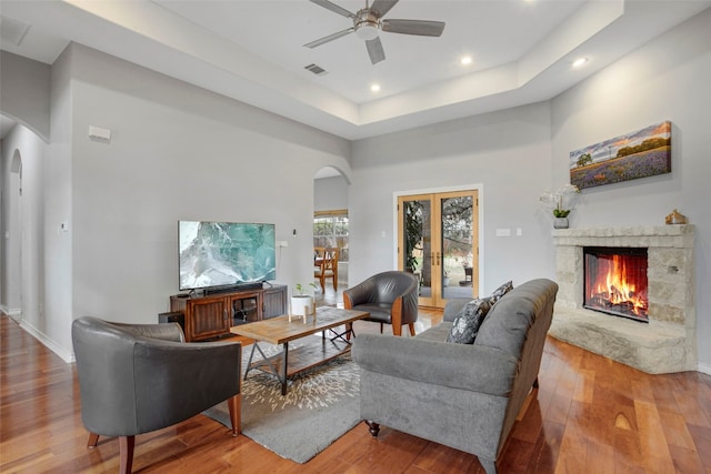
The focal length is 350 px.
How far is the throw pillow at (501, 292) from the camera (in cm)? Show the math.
Endpoints: (489, 300), (512, 282)
Actual size ≈ 21.8 cm
Size in pixels = sqrt((512 - 489)^2 + (300 - 282)^2) = 29 px
Depth = focal length * actual size / size in pixels = 350 * 21.8 / 29 = 263.1 cm
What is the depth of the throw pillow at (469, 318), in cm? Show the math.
Endpoints: (480, 298), (457, 343)
Actual size ≈ 29.1 cm
Size in pixels = sqrt((480 - 457)^2 + (343 - 298)^2) = 51 px
Depth = focal length * actual size / size in pixels = 350 * 29.1 / 51 = 199.7 cm
